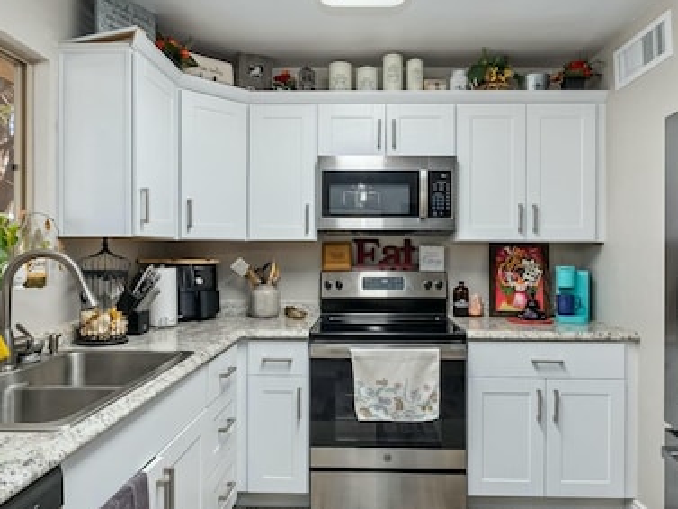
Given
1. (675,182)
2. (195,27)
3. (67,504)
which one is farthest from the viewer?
(195,27)

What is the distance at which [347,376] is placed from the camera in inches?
100

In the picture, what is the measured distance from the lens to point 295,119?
2.96m

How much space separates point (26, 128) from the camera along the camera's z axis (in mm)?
2176

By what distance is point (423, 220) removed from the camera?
2.85 m

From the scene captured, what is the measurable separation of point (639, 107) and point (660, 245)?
2.32 ft

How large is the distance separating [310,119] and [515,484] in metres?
2.17

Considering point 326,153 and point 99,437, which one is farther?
point 326,153

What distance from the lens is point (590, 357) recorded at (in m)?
2.54

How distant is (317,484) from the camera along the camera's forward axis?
2.56 metres

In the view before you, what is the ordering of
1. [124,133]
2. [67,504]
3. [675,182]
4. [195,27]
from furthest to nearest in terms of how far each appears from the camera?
[195,27] > [124,133] > [675,182] > [67,504]

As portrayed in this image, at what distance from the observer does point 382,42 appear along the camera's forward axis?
113 inches

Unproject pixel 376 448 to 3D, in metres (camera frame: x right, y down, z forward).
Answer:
(0.18, 0.94, 2.54)

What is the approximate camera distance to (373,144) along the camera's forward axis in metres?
2.94

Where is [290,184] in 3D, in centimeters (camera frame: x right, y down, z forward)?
(-27, -39, 296)

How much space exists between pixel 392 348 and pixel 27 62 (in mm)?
1984

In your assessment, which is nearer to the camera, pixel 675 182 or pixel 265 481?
pixel 675 182

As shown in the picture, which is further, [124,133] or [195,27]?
[195,27]

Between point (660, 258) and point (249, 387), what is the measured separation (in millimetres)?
1973

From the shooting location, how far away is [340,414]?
8.39 feet

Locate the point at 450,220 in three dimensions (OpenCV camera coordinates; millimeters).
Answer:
(602, -184, 2848)

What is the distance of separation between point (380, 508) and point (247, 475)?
0.67 m

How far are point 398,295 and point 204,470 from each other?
60.4 inches
